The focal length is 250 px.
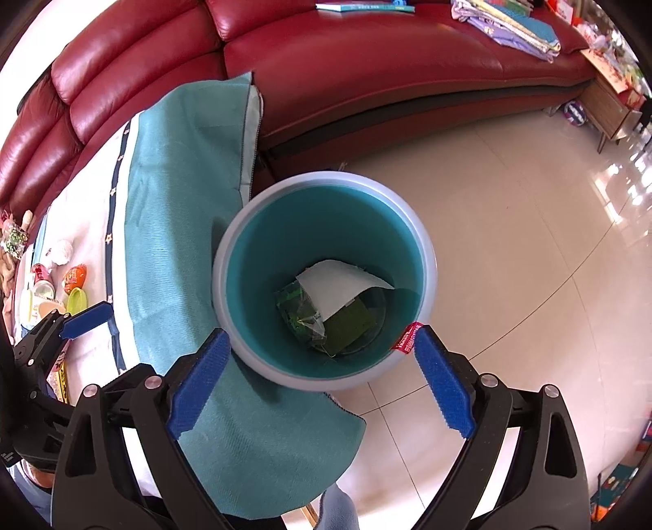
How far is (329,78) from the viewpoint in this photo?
39.1cm

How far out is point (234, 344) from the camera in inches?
8.90

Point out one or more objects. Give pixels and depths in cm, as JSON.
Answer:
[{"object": "white paper", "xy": [342, 285], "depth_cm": 39.4}, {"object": "red leather sofa", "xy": [367, 73], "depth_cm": 39.4}, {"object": "teal bin", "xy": [245, 228], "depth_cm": 28.1}, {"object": "small red wrapper", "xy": [408, 337], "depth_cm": 20.7}]

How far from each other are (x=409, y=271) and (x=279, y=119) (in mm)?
364

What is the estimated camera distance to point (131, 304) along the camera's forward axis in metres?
0.20

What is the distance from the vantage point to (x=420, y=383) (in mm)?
565

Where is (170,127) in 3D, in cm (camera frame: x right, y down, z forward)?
(-23.2, -20.8, 29.1)

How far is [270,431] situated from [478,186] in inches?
34.07

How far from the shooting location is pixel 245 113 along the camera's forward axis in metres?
0.39

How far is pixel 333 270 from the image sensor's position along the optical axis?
16.95 inches

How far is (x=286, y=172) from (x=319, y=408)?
0.53 m

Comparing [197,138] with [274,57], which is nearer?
[197,138]

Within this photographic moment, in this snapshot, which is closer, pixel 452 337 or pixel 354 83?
pixel 354 83

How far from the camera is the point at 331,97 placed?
41.3 centimetres

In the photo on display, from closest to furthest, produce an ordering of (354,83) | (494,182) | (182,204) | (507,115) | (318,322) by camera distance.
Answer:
(182,204), (318,322), (354,83), (494,182), (507,115)

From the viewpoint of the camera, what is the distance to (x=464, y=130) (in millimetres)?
761

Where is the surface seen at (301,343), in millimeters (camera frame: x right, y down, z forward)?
(-31, 124, 372)

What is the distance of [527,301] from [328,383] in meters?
0.71
